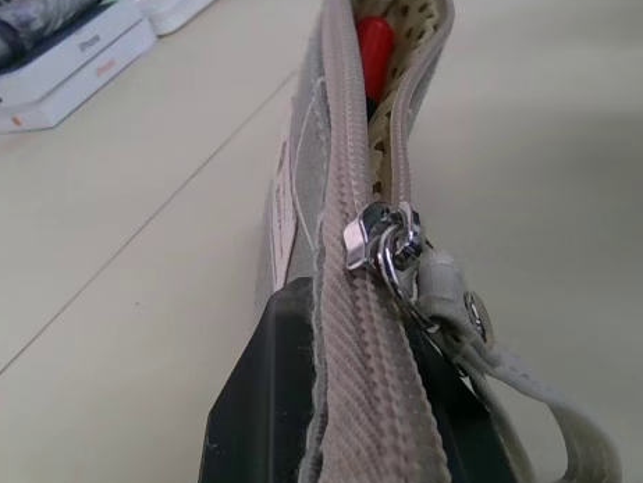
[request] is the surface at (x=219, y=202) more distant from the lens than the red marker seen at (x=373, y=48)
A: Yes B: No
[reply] A
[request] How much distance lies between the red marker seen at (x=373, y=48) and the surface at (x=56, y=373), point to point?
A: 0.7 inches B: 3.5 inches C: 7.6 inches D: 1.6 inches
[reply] C
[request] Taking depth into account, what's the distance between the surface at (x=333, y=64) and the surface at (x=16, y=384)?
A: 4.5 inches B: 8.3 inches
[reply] B
